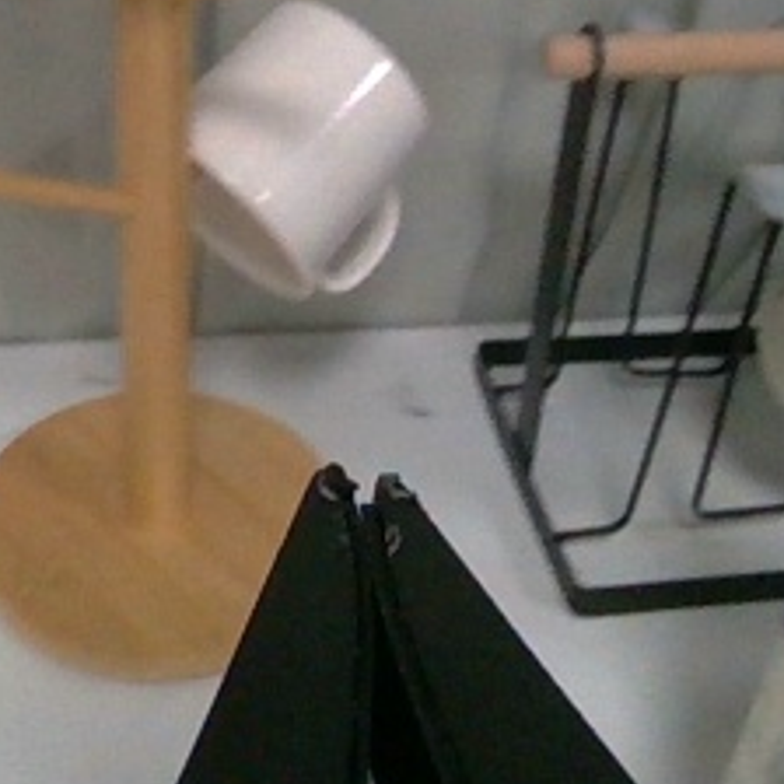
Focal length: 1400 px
Tell me the width of the cup located at 309,124 in the real world.
3.3 in
depth from camera for the cup located at 309,124
16.2 in
